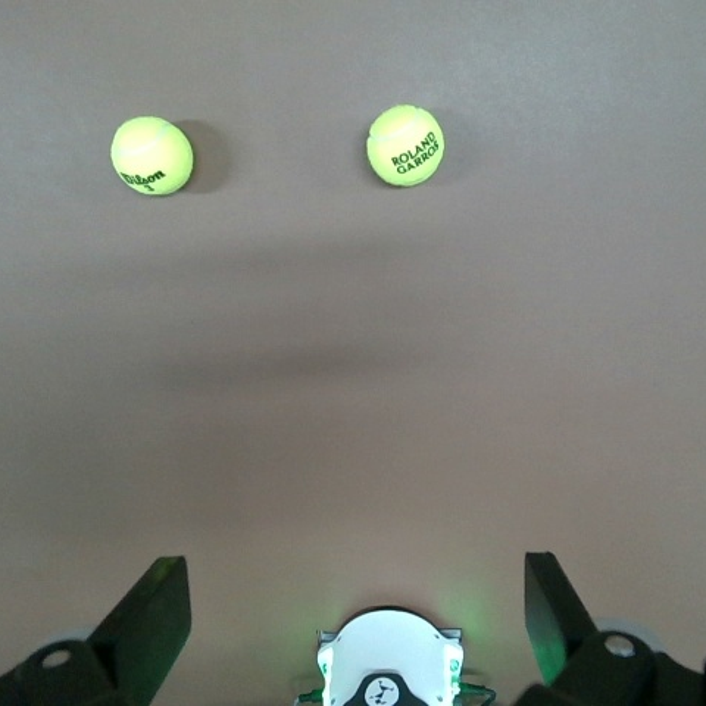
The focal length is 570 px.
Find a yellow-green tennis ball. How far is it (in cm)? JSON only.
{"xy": [150, 153], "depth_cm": 48.7}
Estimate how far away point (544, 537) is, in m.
0.67
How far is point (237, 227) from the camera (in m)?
0.57
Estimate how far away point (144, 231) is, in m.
0.57
